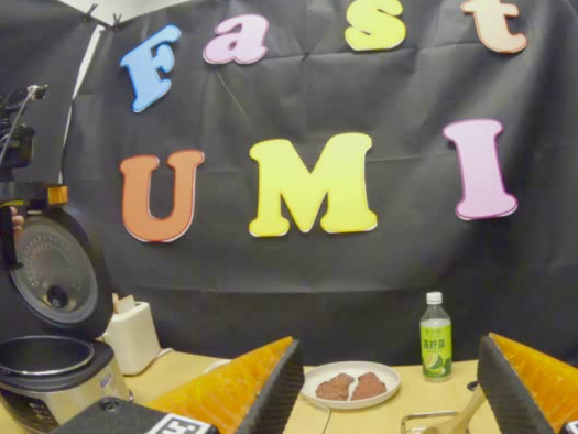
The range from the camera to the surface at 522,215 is 77.1 centimetres.
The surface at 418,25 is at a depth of 89.2 centimetres.
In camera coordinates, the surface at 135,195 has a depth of 107.4 centimetres.
